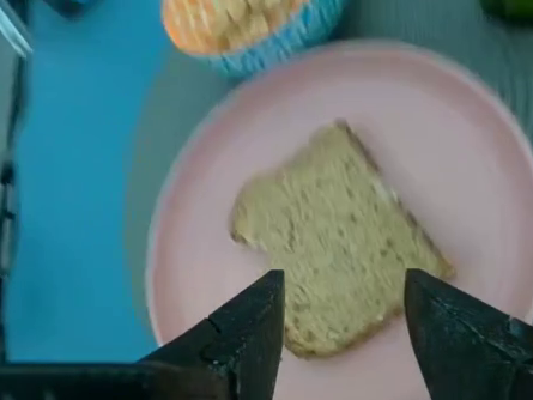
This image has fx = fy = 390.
Vertical direction in the photo, the toast slice to the pink plate at (438, 131): up.
To place the pink plate at (438, 131) at the toast slice, the robot would have to move it horizontally to the left in the image.
